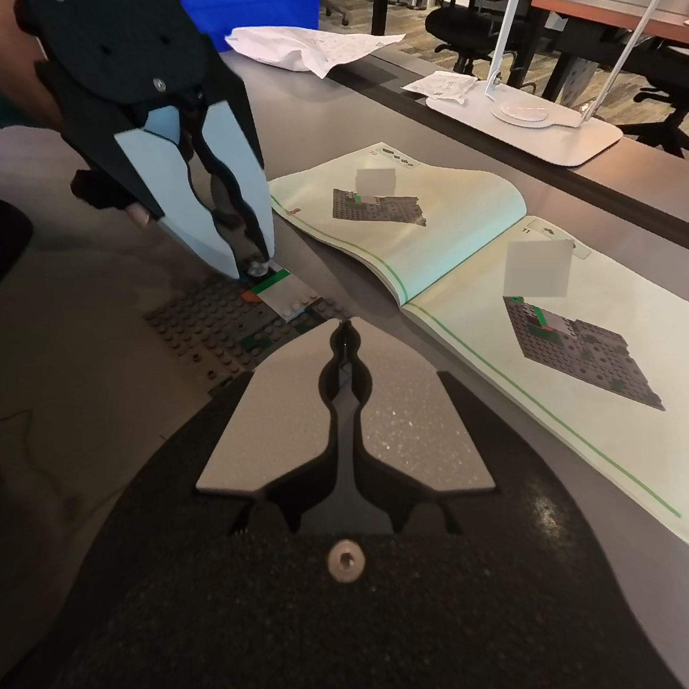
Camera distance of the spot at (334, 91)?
It's about 44.9cm away.

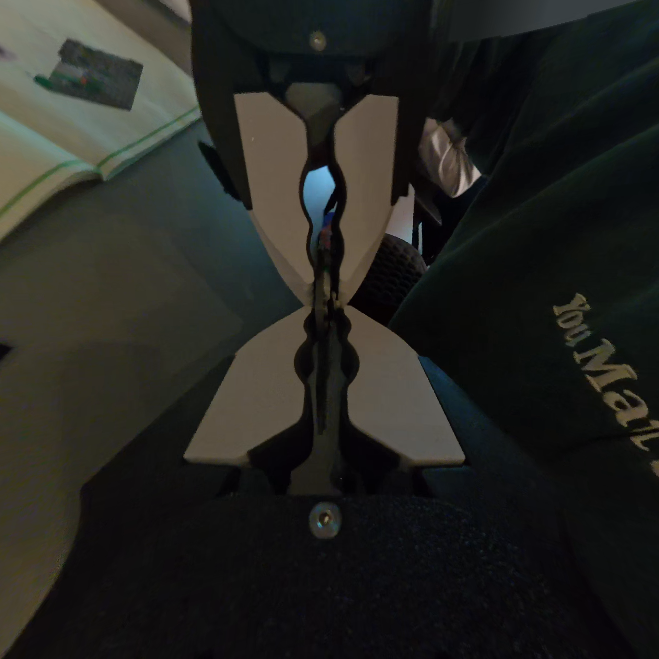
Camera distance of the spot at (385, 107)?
It's about 11.3cm away.

